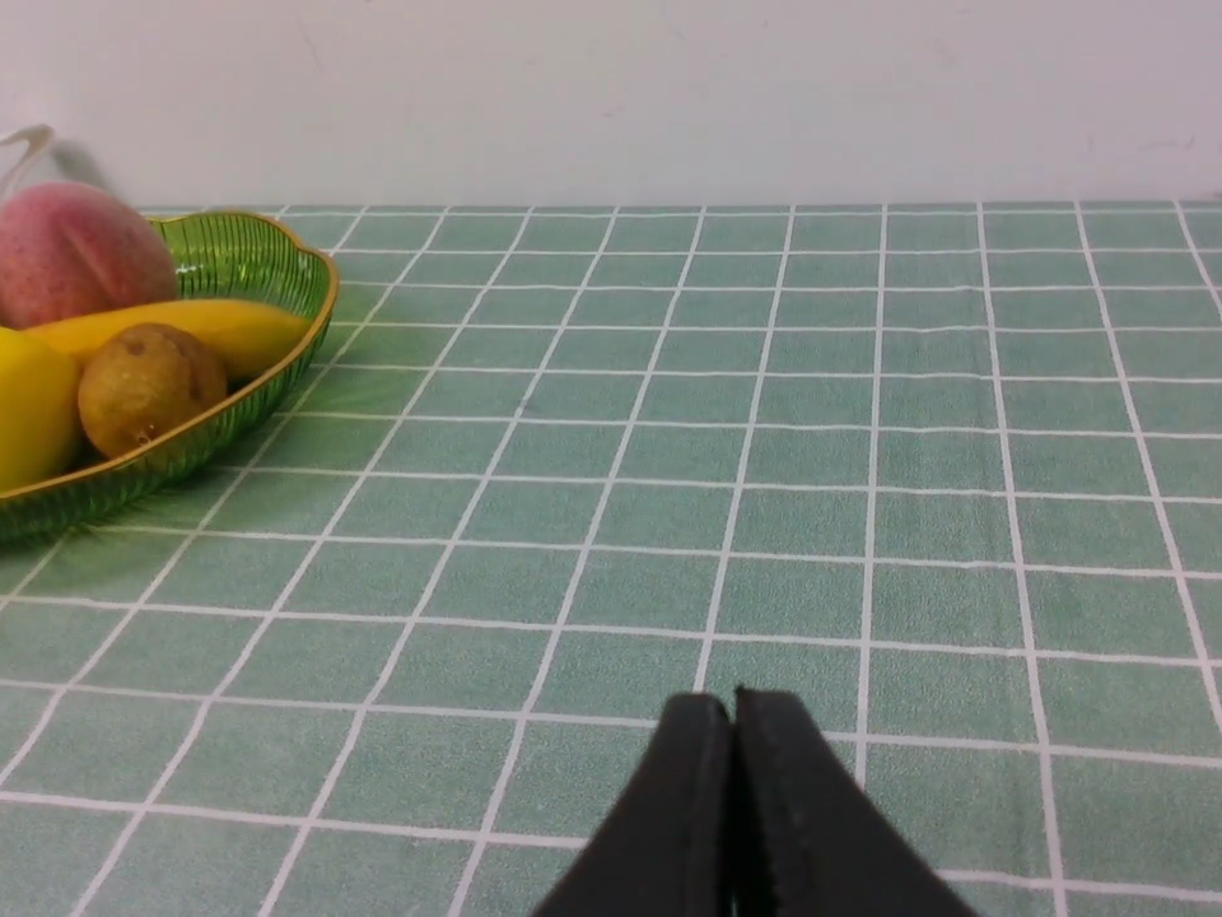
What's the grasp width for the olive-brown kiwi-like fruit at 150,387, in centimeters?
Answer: 5.2 cm
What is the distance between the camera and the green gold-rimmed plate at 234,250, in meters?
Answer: 0.557 m
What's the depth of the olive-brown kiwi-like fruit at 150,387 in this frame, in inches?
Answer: 16.5 in
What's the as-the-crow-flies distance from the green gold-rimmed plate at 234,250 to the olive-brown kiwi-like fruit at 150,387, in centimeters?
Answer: 15.9 cm
